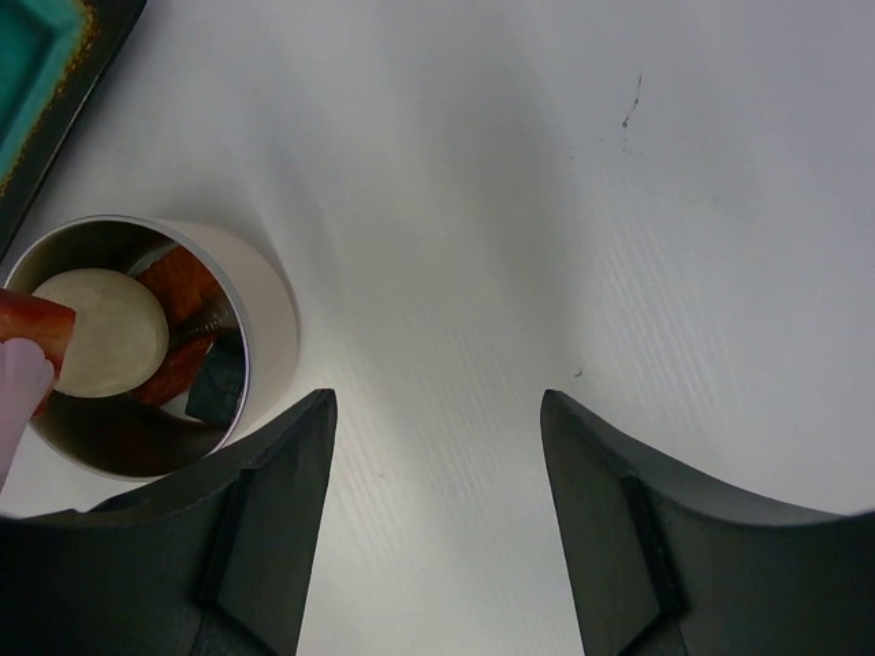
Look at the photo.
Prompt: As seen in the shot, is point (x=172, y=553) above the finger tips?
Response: No.

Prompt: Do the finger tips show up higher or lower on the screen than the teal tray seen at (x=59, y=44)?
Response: The finger tips are lower in the picture.

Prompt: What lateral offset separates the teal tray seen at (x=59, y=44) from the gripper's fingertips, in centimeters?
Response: Something like 18.2 centimeters left.

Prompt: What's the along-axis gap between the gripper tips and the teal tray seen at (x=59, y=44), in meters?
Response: Approx. 0.190 meters.

